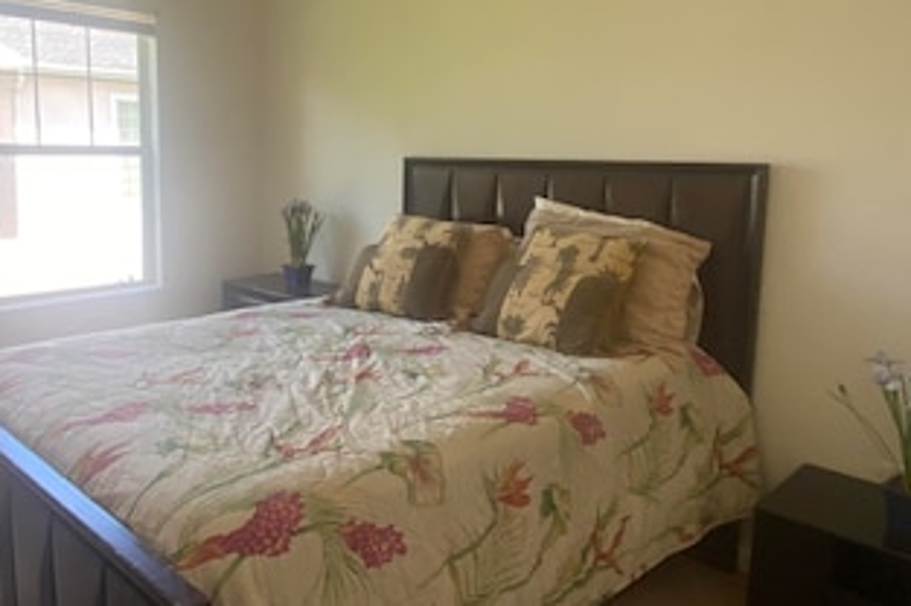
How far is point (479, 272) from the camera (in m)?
2.861
